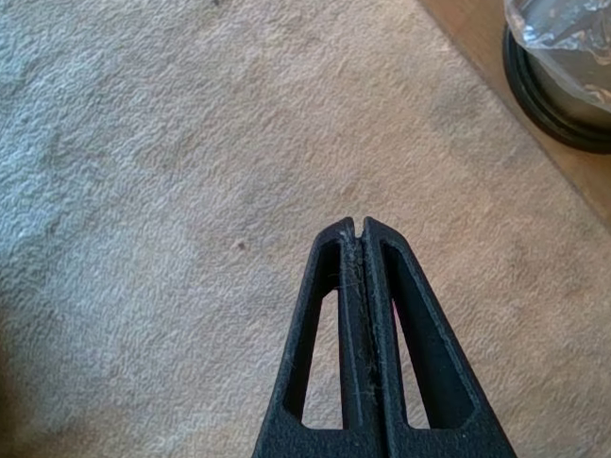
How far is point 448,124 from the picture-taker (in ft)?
2.304

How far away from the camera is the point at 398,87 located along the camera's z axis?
0.709m

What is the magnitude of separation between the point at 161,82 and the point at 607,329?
56.1 centimetres

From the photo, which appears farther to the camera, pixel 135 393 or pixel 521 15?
pixel 135 393

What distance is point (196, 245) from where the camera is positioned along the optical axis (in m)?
0.670

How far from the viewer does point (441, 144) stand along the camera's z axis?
0.698 m

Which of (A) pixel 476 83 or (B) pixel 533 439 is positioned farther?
(A) pixel 476 83

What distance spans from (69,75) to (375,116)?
34.4cm

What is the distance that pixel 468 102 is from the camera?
70.7 cm

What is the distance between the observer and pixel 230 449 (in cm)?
63.2

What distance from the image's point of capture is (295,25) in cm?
71.9

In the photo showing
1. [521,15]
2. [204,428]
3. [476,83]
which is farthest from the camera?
[476,83]

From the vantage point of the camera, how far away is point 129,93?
2.294 feet

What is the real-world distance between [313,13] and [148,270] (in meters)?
0.344

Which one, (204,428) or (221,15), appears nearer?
(204,428)

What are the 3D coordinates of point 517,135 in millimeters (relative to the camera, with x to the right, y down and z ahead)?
(235, -103, 702)

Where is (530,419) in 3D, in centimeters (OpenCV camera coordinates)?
(23.9, 20.4, 64.6)

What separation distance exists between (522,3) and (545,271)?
0.287m

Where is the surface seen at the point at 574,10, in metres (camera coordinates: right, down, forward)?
(0.209, -0.169, 0.493)

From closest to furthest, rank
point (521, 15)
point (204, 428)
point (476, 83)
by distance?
point (521, 15)
point (204, 428)
point (476, 83)

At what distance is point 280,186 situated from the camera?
0.684m

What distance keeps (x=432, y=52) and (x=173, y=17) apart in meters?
0.296

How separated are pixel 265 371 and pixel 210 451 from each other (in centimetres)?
10.1
